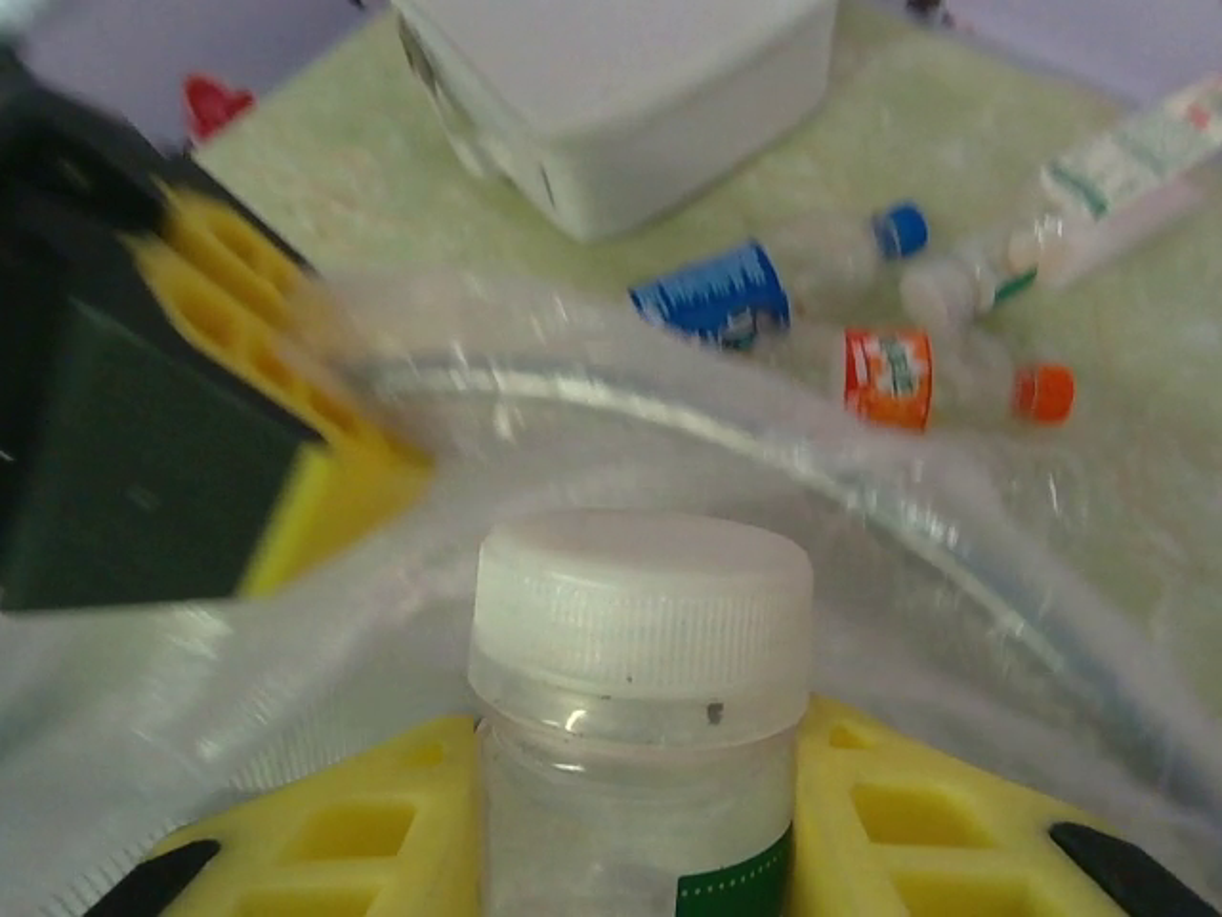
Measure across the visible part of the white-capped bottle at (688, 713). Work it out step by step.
Real span ≈ 3.3 cm
Opposite edges: (485, 713), (802, 713)
Span in pixels = 802 - 485 = 317 px
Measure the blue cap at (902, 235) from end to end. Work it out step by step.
Real span ≈ 2.8 cm
Opposite edges: (893, 207), (909, 254)
Span in pixels = √((909 - 893)² + (254 - 207)²) = 50 px
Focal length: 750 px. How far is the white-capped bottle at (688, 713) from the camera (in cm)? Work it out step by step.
Distance = focal length × real span / span in pixels = 750 × 3.3 / 317 = 7.8 cm
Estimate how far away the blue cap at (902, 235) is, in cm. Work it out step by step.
Distance = focal length × real span / span in pixels = 750 × 2.8 / 50 = 42.0 cm
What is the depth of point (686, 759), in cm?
7.1
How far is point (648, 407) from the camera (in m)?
0.121
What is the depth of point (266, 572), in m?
0.124
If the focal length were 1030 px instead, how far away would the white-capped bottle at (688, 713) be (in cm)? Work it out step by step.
Distance = focal length × real span / span in pixels = 1030 × 3.3 / 317 = 10.7 cm
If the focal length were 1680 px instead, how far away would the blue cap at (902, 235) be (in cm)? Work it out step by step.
Distance = focal length × real span / span in pixels = 1680 × 2.8 / 50 = 94.1 cm
